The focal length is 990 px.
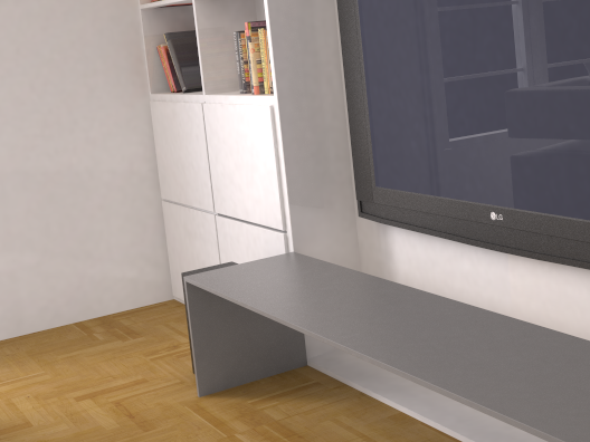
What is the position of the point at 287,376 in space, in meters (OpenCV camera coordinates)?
(-0.02, 0.57, 3.70)

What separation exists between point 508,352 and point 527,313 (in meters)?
0.67

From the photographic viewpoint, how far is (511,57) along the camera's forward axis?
2.74 metres

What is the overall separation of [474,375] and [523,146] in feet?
2.60

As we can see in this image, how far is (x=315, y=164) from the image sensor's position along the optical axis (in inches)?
147

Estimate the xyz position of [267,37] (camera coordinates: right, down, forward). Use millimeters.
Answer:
(-105, -698, 3739)

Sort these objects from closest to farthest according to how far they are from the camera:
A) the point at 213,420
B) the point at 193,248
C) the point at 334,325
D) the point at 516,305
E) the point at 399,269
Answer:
the point at 334,325 < the point at 516,305 < the point at 213,420 < the point at 399,269 < the point at 193,248

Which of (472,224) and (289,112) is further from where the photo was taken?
(289,112)

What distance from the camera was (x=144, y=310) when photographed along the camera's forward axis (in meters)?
4.84

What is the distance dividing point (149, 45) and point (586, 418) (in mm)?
3319

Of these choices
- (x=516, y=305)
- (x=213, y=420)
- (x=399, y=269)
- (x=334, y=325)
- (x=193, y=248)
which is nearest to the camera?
(x=334, y=325)

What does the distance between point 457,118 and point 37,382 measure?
200 centimetres

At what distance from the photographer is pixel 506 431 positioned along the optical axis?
9.67ft

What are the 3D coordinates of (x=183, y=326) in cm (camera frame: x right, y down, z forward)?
(-49, 46, 450)

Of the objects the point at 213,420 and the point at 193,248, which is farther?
the point at 193,248

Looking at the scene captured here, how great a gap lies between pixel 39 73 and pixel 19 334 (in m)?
1.19

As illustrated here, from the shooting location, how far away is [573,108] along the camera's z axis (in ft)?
8.39

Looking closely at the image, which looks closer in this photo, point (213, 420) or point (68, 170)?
point (213, 420)

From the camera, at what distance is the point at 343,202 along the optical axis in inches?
150

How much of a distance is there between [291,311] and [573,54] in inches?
43.2

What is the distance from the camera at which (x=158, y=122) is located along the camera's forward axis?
4730 mm

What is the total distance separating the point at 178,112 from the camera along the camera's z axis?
4.48 meters

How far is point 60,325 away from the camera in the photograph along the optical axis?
4.75 m
